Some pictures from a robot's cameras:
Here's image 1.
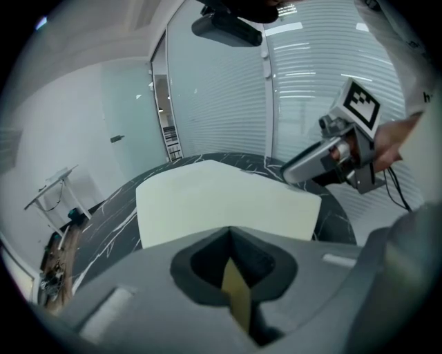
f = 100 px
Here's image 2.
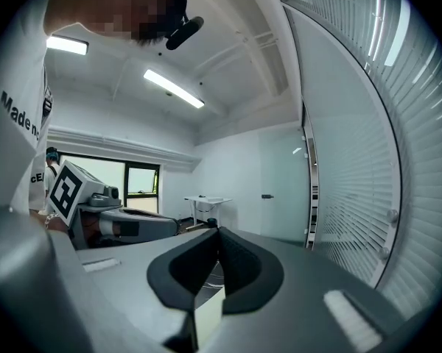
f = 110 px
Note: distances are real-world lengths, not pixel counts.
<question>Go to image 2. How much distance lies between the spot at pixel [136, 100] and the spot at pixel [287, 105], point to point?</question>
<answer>The distance of the spot at pixel [136, 100] from the spot at pixel [287, 105] is about 357.0 cm.</answer>
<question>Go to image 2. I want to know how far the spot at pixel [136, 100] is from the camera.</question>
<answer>From the lens, the spot at pixel [136, 100] is about 202.8 cm away.</answer>
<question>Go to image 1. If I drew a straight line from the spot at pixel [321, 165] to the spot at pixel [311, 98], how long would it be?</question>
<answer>A string stretched from the spot at pixel [321, 165] to the spot at pixel [311, 98] would measure 38.7 cm.</answer>
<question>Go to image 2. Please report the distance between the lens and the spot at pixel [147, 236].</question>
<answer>The range from the camera to the spot at pixel [147, 236] is 11.2 cm.</answer>
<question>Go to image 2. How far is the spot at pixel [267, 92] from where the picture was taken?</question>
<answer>The range from the camera to the spot at pixel [267, 92] is 225.2 cm.</answer>
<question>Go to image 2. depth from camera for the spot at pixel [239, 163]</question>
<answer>The distance between the camera and the spot at pixel [239, 163] comes out to 255.8 cm.</answer>
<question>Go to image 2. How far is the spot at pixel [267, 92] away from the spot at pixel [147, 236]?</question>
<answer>Measured in 3D, the distance from the spot at pixel [267, 92] to the spot at pixel [147, 236] is 327.5 cm.</answer>
